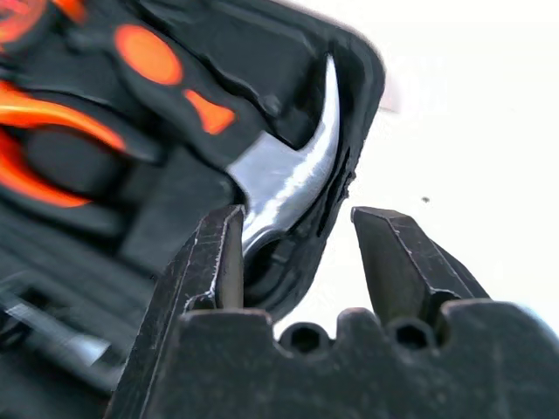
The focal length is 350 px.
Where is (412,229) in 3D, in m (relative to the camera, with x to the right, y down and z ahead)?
(0.032, 0.005, 0.079)

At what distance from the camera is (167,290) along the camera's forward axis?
6.6cm

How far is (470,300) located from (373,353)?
0.073ft

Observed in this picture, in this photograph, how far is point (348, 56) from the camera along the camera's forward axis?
6.44 inches

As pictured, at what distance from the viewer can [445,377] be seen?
0.047m

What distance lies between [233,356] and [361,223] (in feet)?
0.191

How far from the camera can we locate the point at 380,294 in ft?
0.278

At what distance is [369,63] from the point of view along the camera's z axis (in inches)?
6.46

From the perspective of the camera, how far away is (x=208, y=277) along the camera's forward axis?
6.5 centimetres

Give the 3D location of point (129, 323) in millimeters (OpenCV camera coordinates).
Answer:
(-60, 47, 141)

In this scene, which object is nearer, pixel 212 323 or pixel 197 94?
pixel 212 323

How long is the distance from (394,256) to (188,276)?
0.147 ft

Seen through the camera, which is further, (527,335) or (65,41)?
(65,41)

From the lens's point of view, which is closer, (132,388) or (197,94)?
(132,388)

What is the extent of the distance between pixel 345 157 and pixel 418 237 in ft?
0.290

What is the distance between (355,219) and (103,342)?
0.390ft

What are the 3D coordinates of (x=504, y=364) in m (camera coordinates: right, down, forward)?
(0.033, 0.022, 0.049)

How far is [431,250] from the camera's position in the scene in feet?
0.238

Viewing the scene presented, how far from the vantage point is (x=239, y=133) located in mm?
151

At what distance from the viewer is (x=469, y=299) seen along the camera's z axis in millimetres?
60

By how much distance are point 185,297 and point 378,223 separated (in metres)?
0.050
